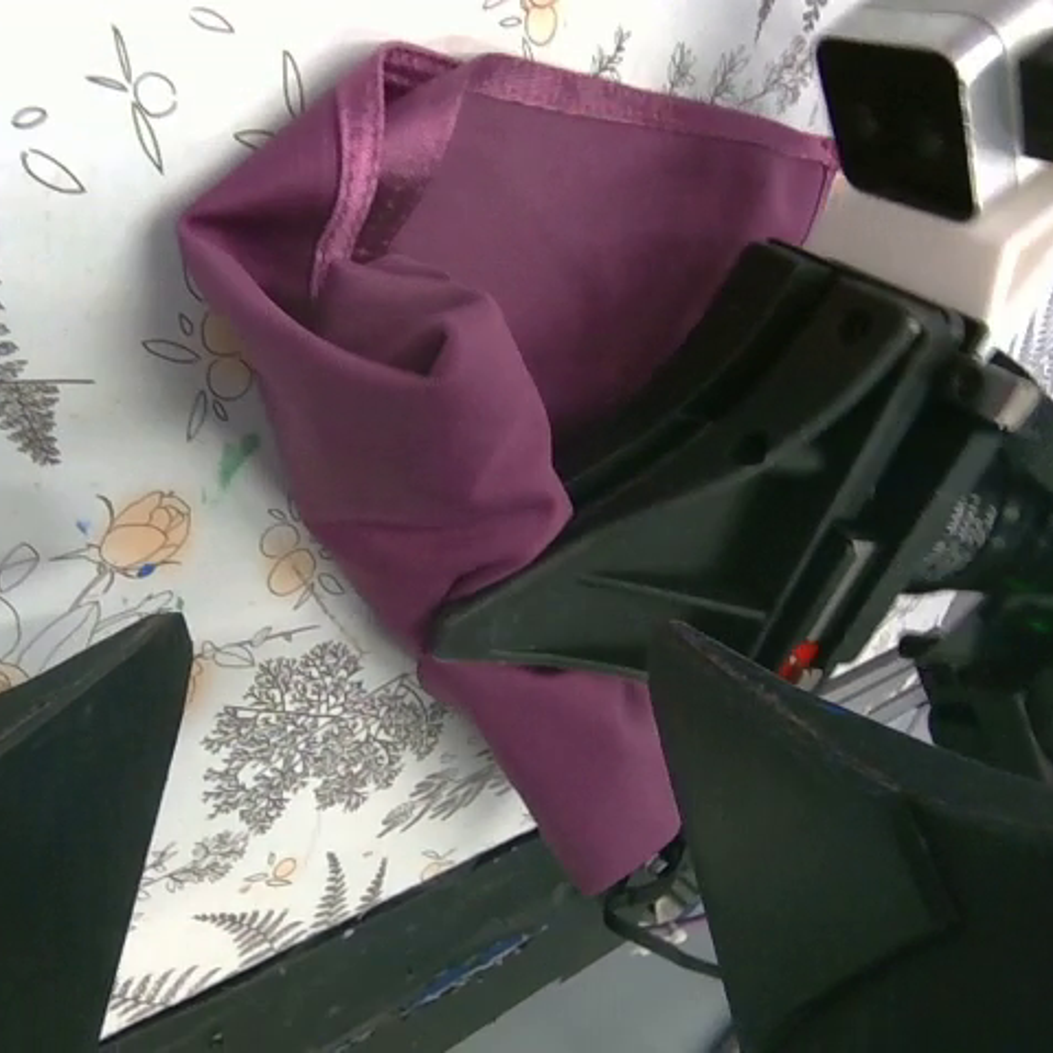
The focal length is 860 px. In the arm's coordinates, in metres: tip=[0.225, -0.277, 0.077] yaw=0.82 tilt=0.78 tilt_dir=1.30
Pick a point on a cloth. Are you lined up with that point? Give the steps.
Cloth: at (468, 253)
Where the gripper would land if lowered straight down: (248, 516)
Error right in the picture ≈ 0.056 m
Error up in the picture ≈ 0.048 m
Picture right, in the arm's axes = (cos(yaw), sin(yaw)) = (cos(0.82), sin(0.82)) = (0.682, 0.731)
Picture up, in the arm's axes = (-sin(yaw), cos(yaw)) = (-0.731, 0.682)
Move = error right × picture right + error up × picture up = 0.056 × (0.682, 0.731) + 0.048 × (-0.731, 0.682) = (0.003, 0.074) m
New position = tip + move = (0.225, -0.277) + (0.003, 0.074) = (0.228, -0.203) m
Distance to move = √(0.003² + 0.074²) = 0.074 m
Lined up (within 0.02 m)? 0.074 ≥ 0.02, so no
